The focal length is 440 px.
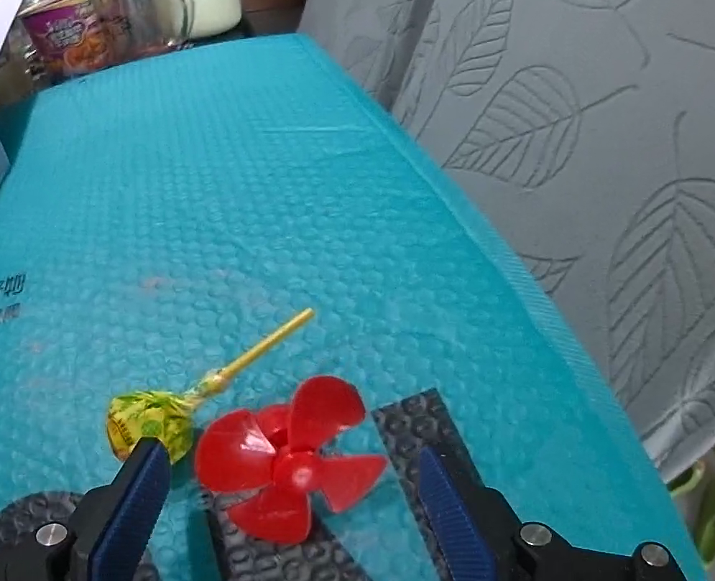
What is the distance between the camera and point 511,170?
1.031ft

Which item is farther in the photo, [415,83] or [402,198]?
[415,83]

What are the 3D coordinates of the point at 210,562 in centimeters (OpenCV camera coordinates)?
(-4.2, 8.1, 10.9)

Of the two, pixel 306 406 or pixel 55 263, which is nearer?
pixel 306 406

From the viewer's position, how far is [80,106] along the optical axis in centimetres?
29.2

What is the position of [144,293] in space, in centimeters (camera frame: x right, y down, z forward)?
(-9.1, 0.0, 17.4)

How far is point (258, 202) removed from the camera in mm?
213

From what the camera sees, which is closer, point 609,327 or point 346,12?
point 609,327

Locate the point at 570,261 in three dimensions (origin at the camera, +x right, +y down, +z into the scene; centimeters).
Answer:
(14.6, -2.2, 27.7)

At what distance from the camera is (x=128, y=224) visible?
203mm

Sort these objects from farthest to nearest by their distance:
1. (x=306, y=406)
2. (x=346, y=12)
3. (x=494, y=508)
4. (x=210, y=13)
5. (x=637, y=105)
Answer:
1. (x=346, y=12)
2. (x=210, y=13)
3. (x=637, y=105)
4. (x=306, y=406)
5. (x=494, y=508)

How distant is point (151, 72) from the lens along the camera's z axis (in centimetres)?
32.1

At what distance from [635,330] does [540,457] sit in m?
0.16

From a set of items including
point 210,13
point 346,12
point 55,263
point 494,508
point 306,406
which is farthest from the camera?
point 346,12

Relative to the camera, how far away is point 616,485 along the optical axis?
12.1cm

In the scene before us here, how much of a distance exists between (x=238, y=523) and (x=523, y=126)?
31.6 cm

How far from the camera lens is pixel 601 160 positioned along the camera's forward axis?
255 mm

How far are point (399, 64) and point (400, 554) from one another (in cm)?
58.4

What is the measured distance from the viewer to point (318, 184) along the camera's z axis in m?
0.22

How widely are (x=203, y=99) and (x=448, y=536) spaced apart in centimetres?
30.8

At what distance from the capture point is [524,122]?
30.3 centimetres

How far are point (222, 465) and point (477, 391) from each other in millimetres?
89

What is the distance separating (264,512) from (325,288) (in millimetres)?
93
